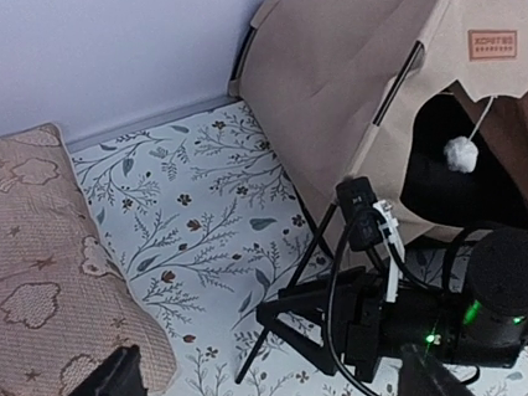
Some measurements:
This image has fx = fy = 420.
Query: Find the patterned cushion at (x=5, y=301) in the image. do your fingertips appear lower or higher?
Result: lower
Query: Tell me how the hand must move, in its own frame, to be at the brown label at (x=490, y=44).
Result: right by 8.3 inches, up by 1.1 inches, forward by 12.2 inches
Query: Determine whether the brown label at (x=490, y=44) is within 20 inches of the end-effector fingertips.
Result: yep
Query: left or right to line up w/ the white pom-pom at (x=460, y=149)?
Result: right
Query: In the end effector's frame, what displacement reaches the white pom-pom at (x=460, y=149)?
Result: right by 8.8 inches, down by 4.2 inches, forward by 14.3 inches
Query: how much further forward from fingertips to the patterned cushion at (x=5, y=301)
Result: 5.7 inches
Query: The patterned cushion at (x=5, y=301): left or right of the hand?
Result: left
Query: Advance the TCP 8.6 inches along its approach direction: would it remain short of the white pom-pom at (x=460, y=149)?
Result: yep
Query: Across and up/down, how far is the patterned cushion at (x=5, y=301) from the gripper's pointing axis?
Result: left by 8.6 inches, down by 5.7 inches
